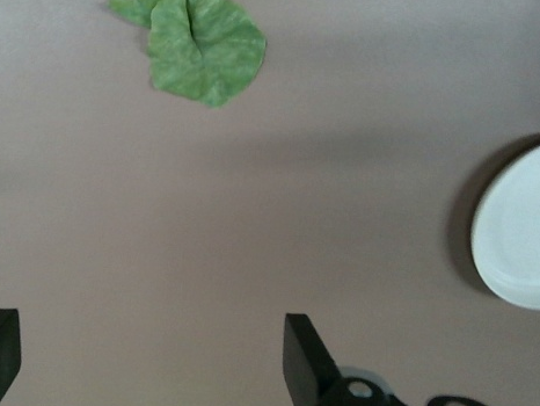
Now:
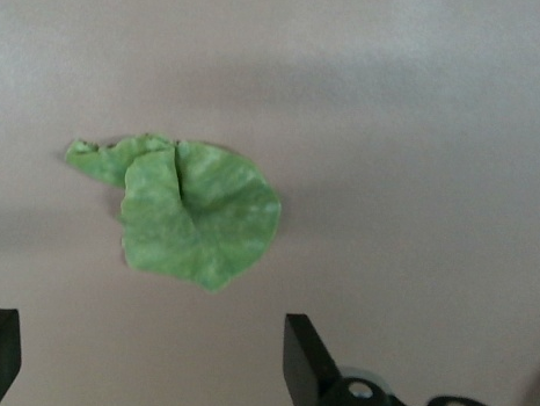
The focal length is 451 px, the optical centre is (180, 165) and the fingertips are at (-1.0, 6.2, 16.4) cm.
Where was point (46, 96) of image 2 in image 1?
out of view
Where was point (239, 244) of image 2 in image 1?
[234, 69]
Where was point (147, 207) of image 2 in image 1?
[167, 38]
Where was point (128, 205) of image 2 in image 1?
[152, 38]
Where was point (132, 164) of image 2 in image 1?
[155, 6]
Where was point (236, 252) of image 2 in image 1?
[232, 76]
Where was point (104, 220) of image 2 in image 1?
[137, 55]
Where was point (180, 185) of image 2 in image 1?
[190, 24]
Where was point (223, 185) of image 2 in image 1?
[222, 24]
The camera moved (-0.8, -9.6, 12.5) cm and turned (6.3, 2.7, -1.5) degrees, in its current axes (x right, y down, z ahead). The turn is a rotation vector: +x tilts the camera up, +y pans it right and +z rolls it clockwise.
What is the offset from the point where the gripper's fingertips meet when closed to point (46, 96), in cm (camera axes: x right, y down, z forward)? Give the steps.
Match in image 1: out of view, so can't triangulate
Depth ≈ 29.3 cm
Right of the camera = (x − centre x) × depth / focal length = (46 − 180) × 29.3 / 451 = -8.7 cm
Down from the camera = (y − centre y) × depth / focal length = (96 − 165) × 29.3 / 451 = -4.5 cm
Offset = (right, down, depth) − fingertips = (-8.7, -4.5, 29.3) − (-1.0, 6.2, 16.4) = (-7.7, -10.7, 12.9) cm
Would closing now pinch that exact spot? no
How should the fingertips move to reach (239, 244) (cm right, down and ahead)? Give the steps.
Match in image 1: (234, 69)
Lens distortion: small
Corrected for the turn = (234, 69) rotated by (-6.3, -2.7, 1.5) degrees = (214, 121)
Parallax in y = 121 − 244 = -123 px
Pixels from centre = 121 − 165 = -44 px
Depth = (focal length × move down − pixels from centre × move ahead) / parallax = (451 × (-9.6) − (-44) × 12.5) / (-123) = (-4329.6 − (-550)) / (-123) = -3779.6 / (-123) = 30.7 cm
Right of the camera = (x − centre x) × depth / focal length = (239 − 180) × 30.7 / 451 = 4.0 cm
Down from the camera = (y − centre y) × depth / focal length = (244 − 165) × 30.7 / 451 = 5.4 cm
Offset = (right, down, depth) − fingertips = (4.0, 5.4, 30.7) − (-1.0, 6.2, 16.4) = (5.0, -0.8, 14.3) cm
Would closing now pinch that exact spot? no
